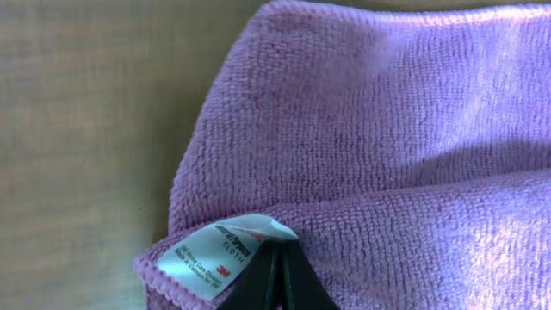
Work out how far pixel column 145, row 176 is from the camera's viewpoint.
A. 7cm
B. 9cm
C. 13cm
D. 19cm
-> B
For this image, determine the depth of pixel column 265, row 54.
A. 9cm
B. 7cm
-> A
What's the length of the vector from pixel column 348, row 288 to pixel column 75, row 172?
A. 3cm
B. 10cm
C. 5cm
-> B
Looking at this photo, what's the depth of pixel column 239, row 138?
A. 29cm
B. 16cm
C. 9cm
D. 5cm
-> C
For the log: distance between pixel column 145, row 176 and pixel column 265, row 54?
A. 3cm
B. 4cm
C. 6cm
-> C
